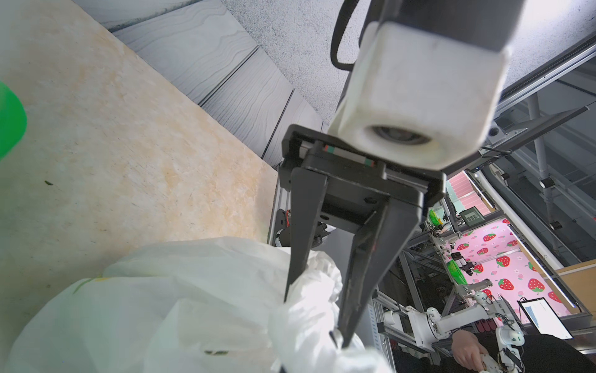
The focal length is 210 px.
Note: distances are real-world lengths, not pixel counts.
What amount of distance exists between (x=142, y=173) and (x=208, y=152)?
0.542ft

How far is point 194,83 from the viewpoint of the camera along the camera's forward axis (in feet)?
1.905

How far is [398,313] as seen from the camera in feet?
3.002

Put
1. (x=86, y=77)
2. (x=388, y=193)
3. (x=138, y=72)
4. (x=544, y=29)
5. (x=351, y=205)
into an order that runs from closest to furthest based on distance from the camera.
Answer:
(x=388, y=193)
(x=351, y=205)
(x=86, y=77)
(x=138, y=72)
(x=544, y=29)

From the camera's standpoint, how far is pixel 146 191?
35.6cm

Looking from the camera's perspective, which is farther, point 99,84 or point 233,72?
point 233,72

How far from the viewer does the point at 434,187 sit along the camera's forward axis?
123mm

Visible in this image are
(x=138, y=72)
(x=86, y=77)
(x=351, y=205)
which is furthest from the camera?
(x=138, y=72)

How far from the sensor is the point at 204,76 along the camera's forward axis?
57.3 centimetres

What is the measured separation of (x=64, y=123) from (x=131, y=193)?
5.10 inches

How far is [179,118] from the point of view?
19.15 inches

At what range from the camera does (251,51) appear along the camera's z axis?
0.548m

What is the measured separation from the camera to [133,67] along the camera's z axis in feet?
1.499

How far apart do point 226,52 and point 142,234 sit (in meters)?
0.467

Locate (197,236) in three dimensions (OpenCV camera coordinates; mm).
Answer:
(-202, 68, 391)

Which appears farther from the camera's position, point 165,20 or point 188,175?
point 165,20

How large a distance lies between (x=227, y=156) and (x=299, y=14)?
37.1cm

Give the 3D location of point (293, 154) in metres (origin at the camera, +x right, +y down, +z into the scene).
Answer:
(-0.007, -0.025, 0.132)

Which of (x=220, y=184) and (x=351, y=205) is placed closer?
(x=351, y=205)

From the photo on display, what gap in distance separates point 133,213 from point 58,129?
0.489 ft

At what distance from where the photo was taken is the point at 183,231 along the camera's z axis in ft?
1.224

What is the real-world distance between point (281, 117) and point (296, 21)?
23.1 centimetres

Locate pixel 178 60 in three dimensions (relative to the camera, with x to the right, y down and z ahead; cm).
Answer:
(-33.0, -33.5, 54.3)
